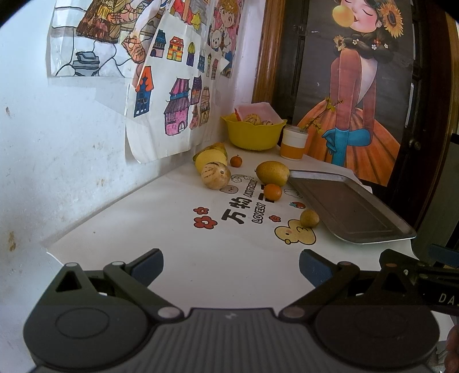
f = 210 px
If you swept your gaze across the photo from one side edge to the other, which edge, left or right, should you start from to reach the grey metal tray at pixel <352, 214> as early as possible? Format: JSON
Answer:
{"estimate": "right"}
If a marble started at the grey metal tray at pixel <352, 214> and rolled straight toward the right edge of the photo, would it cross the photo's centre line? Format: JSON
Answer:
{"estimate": "no"}
